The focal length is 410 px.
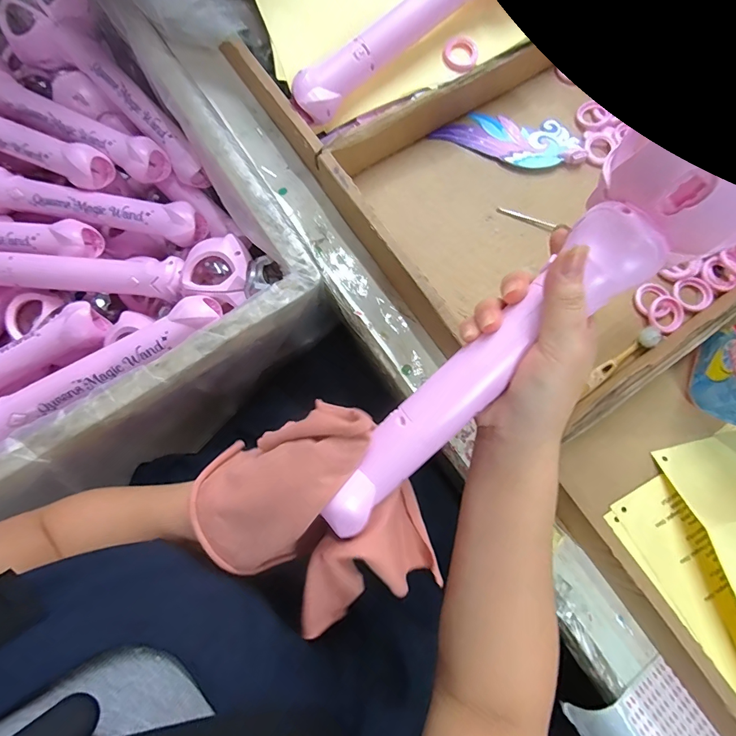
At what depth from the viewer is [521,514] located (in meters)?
0.252

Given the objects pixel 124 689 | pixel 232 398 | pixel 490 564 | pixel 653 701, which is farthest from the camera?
pixel 232 398

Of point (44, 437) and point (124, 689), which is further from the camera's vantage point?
point (44, 437)

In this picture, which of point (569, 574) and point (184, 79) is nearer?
point (569, 574)

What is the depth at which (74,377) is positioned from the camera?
1.312 ft

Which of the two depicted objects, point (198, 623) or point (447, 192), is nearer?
point (198, 623)

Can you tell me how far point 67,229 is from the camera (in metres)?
0.459

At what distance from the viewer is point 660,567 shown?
0.357 m

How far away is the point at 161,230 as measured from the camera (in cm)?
48.0

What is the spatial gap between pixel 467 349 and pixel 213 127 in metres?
0.377

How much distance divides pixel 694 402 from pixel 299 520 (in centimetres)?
39.6

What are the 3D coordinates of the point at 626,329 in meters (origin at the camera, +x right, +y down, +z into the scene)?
(0.264, -0.040, 0.416)

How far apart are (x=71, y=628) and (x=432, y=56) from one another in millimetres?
577

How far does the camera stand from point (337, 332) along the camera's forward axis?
56.6cm

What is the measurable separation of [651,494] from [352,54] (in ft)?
1.674

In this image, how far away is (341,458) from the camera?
0.248 metres

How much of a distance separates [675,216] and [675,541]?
306 millimetres

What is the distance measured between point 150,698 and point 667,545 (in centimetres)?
41.0

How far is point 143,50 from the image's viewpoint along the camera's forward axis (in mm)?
454

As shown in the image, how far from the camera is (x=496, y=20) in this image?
46.3 centimetres

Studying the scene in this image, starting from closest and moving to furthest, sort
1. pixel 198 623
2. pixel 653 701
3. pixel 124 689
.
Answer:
pixel 124 689, pixel 198 623, pixel 653 701

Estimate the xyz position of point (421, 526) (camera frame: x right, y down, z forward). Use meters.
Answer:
(0.039, 0.115, 0.295)

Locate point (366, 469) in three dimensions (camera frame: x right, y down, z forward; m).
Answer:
(-0.001, 0.064, 0.254)
